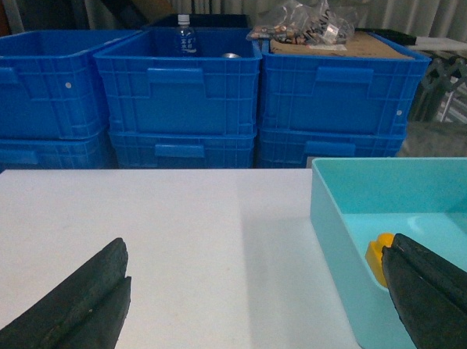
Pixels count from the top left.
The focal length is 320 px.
I'm trying to aim at the box at (338, 249) — tell me the sideways and up/down shift. No need to be exact. -> Move 4 inches right and 7 inches down.
How far is it, along the gripper's heading, from the fingertips to the box at (338, 249)? No need to be exact. -> Looks like 7 inches.
